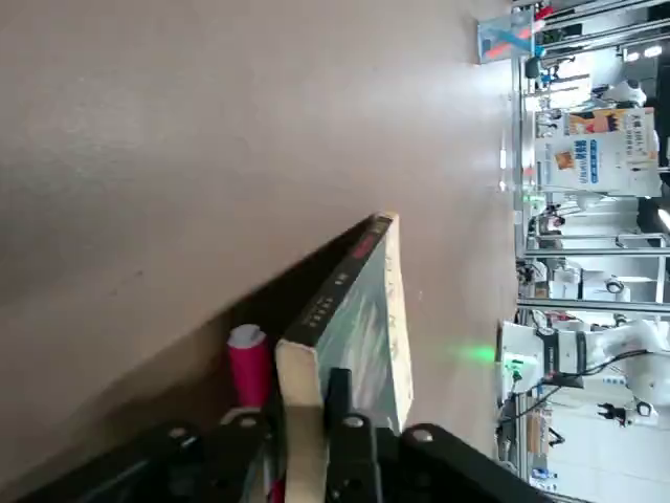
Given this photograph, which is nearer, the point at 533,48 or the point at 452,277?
the point at 452,277

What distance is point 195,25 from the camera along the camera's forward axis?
0.152 metres

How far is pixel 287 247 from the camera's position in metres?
0.207

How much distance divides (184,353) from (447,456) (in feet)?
0.322

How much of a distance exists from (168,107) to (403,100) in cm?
28.1

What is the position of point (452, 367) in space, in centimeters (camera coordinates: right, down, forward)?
(16.2, 15.4, 56.8)

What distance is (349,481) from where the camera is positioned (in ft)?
0.258

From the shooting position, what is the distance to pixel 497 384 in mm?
1089

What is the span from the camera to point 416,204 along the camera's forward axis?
412 millimetres

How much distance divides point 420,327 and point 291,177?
26.5cm

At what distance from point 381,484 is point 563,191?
50.60 inches

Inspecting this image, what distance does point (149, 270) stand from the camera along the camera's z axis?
0.441 feet

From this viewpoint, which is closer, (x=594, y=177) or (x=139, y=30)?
(x=139, y=30)

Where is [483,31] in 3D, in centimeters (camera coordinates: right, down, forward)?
(29.1, -44.9, 80.3)

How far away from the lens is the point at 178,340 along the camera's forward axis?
0.475 feet

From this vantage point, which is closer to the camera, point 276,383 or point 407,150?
point 276,383

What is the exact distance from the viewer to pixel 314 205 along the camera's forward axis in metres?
0.231
